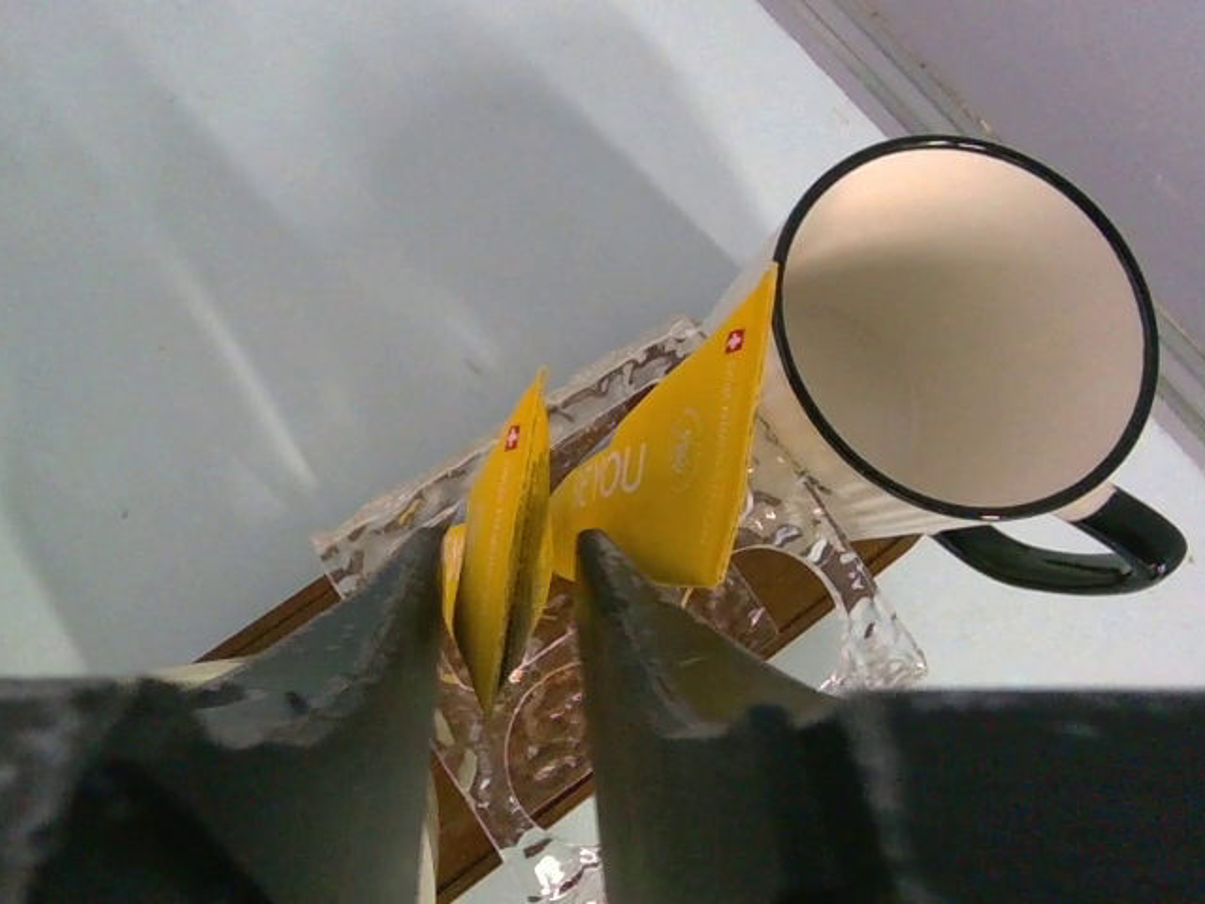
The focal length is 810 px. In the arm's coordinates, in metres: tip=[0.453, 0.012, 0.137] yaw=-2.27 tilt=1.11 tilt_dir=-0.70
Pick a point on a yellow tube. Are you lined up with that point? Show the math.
Yellow tube: pixel (499, 518)
Where the gripper would land, going straight down: (508, 548)
Offset right in the picture ~ -0.002 m
Offset up in the picture ~ -0.001 m
Picture right, in the arm's axes = (cos(yaw), sin(yaw)) = (cos(-2.27), sin(-2.27)) = (-0.644, -0.765)
Picture up, in the arm's axes = (-sin(yaw), cos(yaw)) = (0.765, -0.644)
Move = offset right * picture right + offset up * picture up = -0.002 * (-0.644, -0.765) + (-0.001) * (0.765, -0.644) = (0.001, 0.002) m
Goal = tip + move = (0.453, 0.012) + (0.001, 0.002) = (0.454, 0.014) m
Distance to move = sqrt(0.001**2 + 0.002**2) = 0.002 m
Lined up (within 0.02 m)? 0.002 < 0.02, so yes
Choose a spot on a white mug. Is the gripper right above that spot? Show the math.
White mug: pixel (959, 321)
Where the gripper would land, going straight down: (508, 548)
Offset right in the picture ~ 0.117 m
Offset up in the picture ~ 0.064 m
Picture right, in the arm's axes = (cos(yaw), sin(yaw)) = (cos(-2.27), sin(-2.27)) = (-0.644, -0.765)
Picture up, in the arm's axes = (-sin(yaw), cos(yaw)) = (0.765, -0.644)
Move = offset right * picture right + offset up * picture up = 0.117 * (-0.644, -0.765) + 0.064 * (0.765, -0.644) = (-0.026, -0.131) m
Goal = tip + move = (0.453, 0.012) + (-0.026, -0.131) = (0.427, -0.119) m
Distance to move = sqrt((-0.026)**2 + (-0.131)**2) = 0.134 m
Lined up (within 0.02 m)? 0.134 >= 0.02, so no
